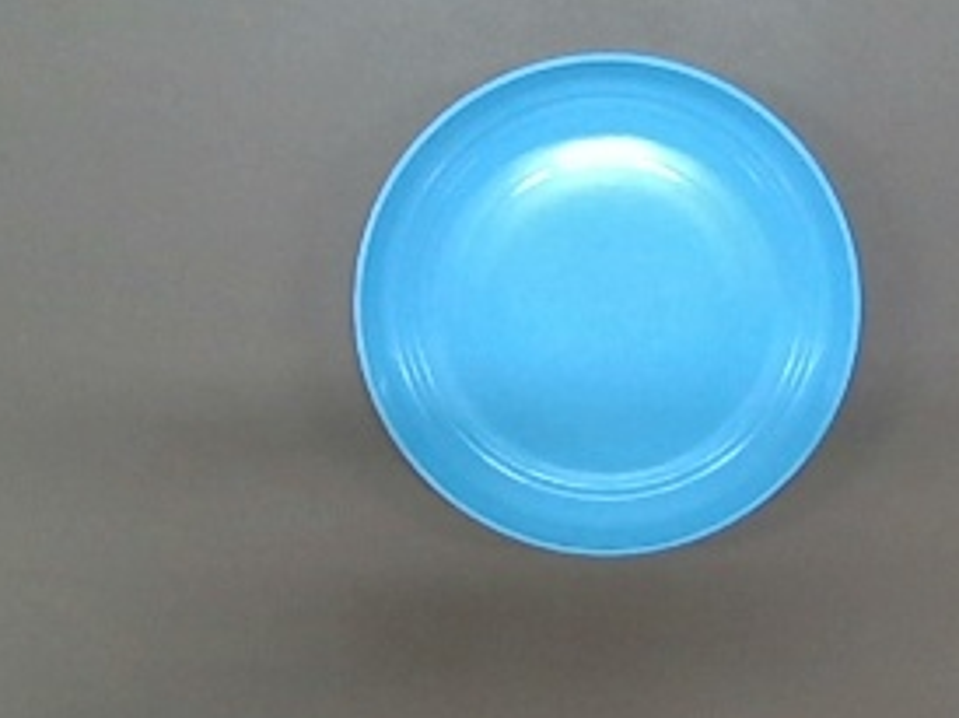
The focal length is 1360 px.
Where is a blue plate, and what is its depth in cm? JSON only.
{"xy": [607, 278], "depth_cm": 55.0}
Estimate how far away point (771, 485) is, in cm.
54.5
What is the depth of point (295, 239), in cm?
55.1
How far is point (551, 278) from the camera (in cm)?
54.9
